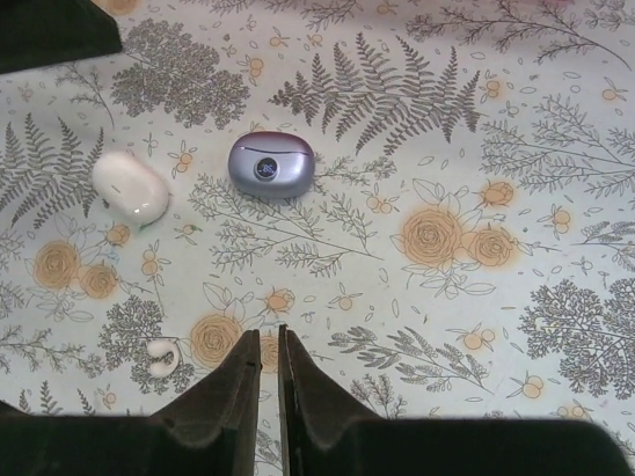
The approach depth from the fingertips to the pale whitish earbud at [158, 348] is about 0.095 m.
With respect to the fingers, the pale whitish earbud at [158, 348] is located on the left.
